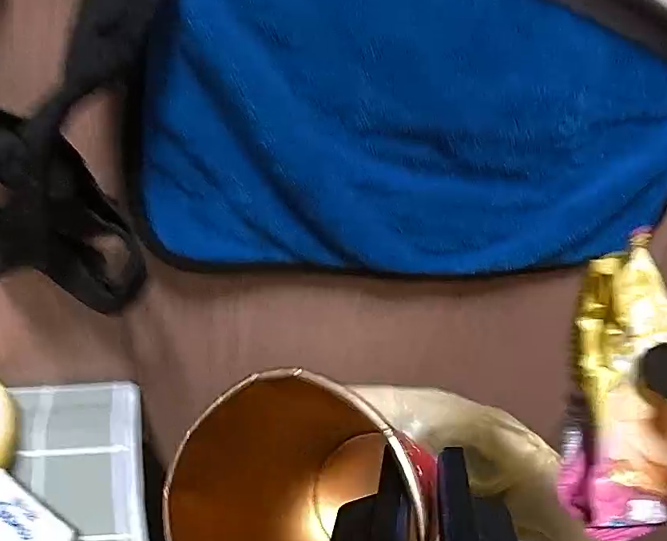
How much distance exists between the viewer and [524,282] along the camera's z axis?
32.6 cm

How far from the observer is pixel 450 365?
0.36 metres

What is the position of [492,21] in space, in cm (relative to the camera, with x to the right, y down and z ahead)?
(6.9, -12.1, 20.4)

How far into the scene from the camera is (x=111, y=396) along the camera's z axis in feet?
0.87

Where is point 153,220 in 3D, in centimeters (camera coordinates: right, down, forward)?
(-8.3, -2.4, 21.6)

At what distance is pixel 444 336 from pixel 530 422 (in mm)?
197

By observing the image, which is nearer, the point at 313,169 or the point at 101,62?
the point at 101,62

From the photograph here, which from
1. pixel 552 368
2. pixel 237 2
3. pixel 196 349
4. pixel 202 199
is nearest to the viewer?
pixel 237 2

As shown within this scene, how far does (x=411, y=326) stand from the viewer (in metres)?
0.32

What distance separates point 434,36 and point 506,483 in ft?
0.86

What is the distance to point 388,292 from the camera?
0.30 m

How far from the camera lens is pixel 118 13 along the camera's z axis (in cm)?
14.2

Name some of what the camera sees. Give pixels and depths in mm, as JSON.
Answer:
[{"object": "green checked mat", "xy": [98, 431], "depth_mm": 246}, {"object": "blue towel", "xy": [418, 112], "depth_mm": 223}, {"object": "pale yellow bag", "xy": [514, 455], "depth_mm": 280}]

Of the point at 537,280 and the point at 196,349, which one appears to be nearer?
the point at 196,349

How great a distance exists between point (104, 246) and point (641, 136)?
0.31 metres

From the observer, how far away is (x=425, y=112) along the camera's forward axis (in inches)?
8.85

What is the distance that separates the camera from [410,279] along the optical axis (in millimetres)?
291

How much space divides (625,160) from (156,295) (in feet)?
0.97
